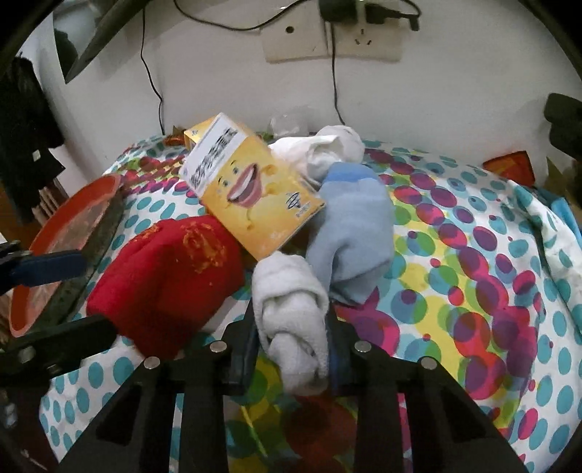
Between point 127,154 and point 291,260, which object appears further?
point 127,154

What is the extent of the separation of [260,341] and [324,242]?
0.061 metres

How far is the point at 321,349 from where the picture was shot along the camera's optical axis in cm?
7.7

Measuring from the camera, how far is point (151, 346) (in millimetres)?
94

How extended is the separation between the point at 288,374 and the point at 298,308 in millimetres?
27

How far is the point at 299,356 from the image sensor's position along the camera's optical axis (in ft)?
0.242

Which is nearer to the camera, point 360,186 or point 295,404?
point 295,404

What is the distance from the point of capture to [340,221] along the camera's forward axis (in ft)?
0.399

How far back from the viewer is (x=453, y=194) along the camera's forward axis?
0.177m

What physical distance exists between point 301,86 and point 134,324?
306 millimetres

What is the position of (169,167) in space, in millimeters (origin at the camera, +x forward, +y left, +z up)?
(306, 194, 126)

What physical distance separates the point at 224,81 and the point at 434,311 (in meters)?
0.377

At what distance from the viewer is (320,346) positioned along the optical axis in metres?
0.077

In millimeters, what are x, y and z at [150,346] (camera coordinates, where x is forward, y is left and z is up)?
(94, 75, -56)

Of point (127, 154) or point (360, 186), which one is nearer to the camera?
point (360, 186)

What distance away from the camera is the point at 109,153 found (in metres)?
0.510

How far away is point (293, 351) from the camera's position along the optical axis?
75mm

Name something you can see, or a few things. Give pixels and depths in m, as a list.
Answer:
- rolled sock (291,312): 0.084 m
